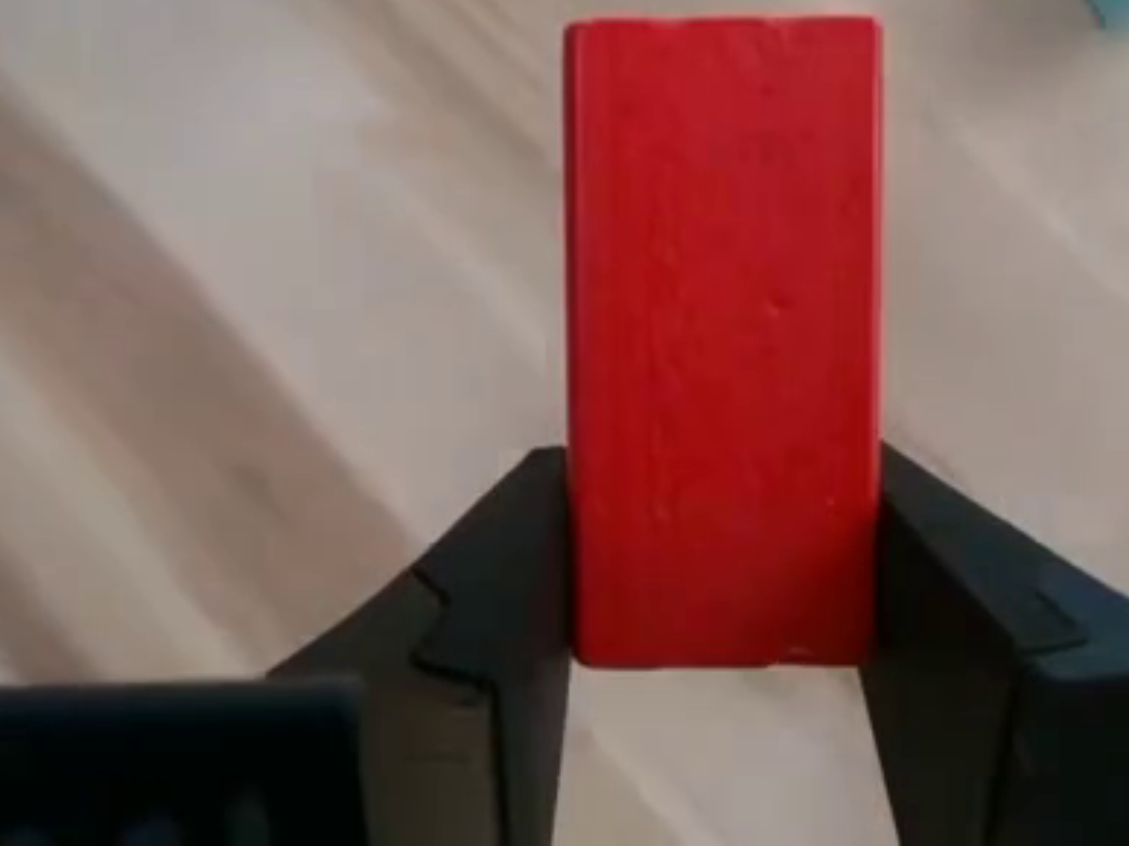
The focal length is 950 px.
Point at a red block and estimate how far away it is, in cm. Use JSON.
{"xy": [724, 293], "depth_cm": 8.8}
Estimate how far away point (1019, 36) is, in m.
0.188
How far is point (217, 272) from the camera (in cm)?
20.3
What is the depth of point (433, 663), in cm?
6.1
